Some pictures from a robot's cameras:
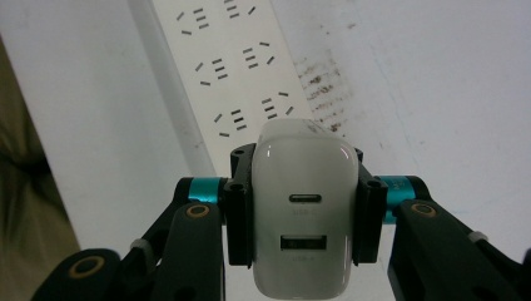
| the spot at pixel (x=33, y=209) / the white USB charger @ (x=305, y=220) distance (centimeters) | 41.2 |
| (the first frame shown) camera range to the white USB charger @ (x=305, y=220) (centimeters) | 8.1 |
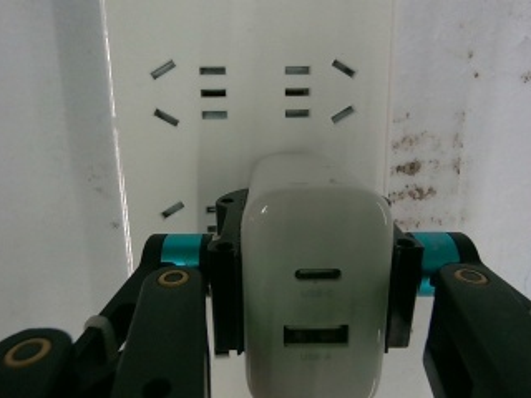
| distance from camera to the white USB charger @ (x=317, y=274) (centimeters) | 7.2 |
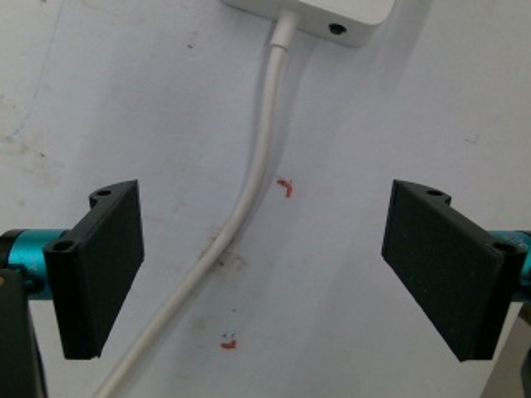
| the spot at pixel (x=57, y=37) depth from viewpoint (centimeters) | 19.1 |
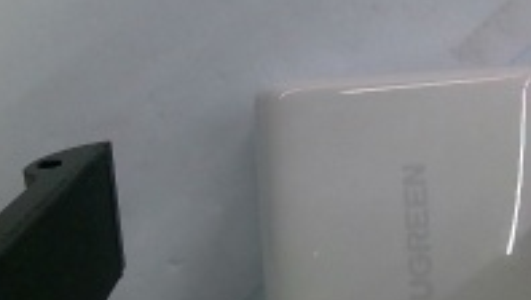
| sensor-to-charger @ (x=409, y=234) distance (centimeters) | 8.8 |
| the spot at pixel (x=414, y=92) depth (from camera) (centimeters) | 8.9 |
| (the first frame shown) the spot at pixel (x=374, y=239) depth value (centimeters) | 8.1 |
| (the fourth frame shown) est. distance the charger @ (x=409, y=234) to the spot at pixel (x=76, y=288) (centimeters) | 4.9 |
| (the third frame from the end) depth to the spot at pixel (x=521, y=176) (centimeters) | 15.4 |
